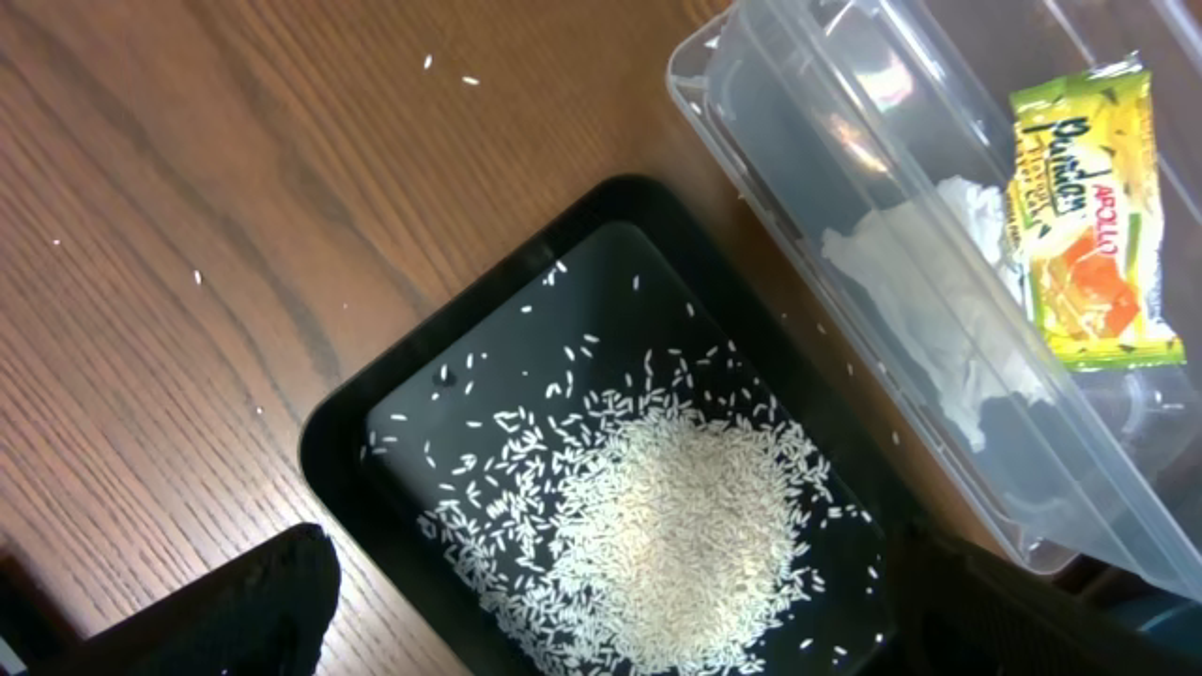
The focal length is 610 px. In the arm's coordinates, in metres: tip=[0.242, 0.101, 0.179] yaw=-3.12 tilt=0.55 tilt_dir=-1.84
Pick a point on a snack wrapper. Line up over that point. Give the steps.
Snack wrapper: pixel (1082, 194)
Where the gripper would land: (532, 439)
Gap right in the picture ≈ 0.231 m
Gap up in the picture ≈ 0.108 m
Picture right, in the arm's axes = (cos(yaw), sin(yaw)) = (cos(-3.12), sin(-3.12)) = (-1.000, -0.022)
Picture up, in the arm's axes = (-sin(yaw), cos(yaw)) = (0.022, -1.000)
Move = gap right × picture right + gap up × picture up = 0.231 × (-1.000, -0.022) + 0.108 × (0.022, -1.000) = (-0.229, -0.113) m
New position = tip + move = (0.242, 0.101) + (-0.229, -0.113) = (0.013, -0.012) m
Length of the move = √((-0.229)² + (-0.113)²) = 0.255 m
Already lined up (within 0.02 m)? 0.255 ≥ 0.02, so no
